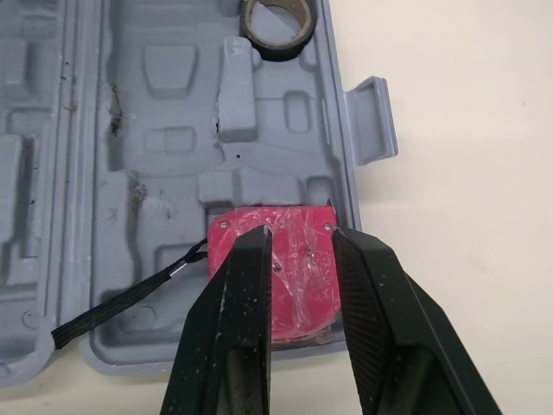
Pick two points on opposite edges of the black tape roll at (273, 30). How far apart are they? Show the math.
Physical size: about 3.9 cm
Endpoints: (241, 30), (314, 30)
Size in pixels = 314 - 241 = 73 px
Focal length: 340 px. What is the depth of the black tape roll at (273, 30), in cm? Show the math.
Distance from the camera = focal length * physical size / size in pixels = 340 * 3.9 / 73 = 18.2 cm
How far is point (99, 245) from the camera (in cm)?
14.3
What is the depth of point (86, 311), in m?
0.13
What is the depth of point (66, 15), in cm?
16.1
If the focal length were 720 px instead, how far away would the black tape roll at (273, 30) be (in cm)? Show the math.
Distance from the camera = focal length * physical size / size in pixels = 720 * 3.9 / 73 = 38.5 cm
